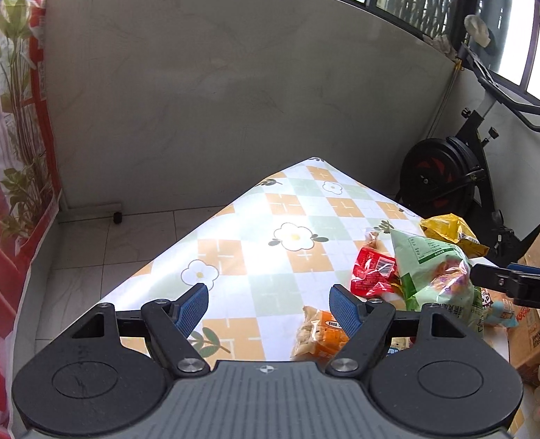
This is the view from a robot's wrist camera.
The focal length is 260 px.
<question>By how much does the camera's distance to the surface at (394, 161) exceed its distance to the surface at (425, 86) (centimetres)? Use a full sentence.</question>
<answer>Subtracting the depth of the surface at (425, 86) from that of the surface at (394, 161) gives 29.0 centimeters.</answer>
<question>Is the surface at (85, 340) located more distant from the camera compared to the surface at (392, 181)?</question>
<answer>No.</answer>
<question>please estimate depth for the surface at (397, 110)
[centimetres] Use a full sentence.</question>
<answer>The range from the camera to the surface at (397, 110) is 117.1 centimeters.</answer>
<question>Can you tell if the surface at (123, 252) is more than 200 centimeters away from the camera?</question>
<answer>No.</answer>
<question>distance from camera to the surface at (77, 141) (centimetres)? Tell me briefly.</question>
<answer>The depth at the surface at (77, 141) is 75.6 centimeters.</answer>
<question>distance from the surface at (394, 161) to the surface at (77, 141) (centimetres)? Use a full sentence.</question>
<answer>The distance from the surface at (394, 161) to the surface at (77, 141) is 159.7 centimeters.</answer>
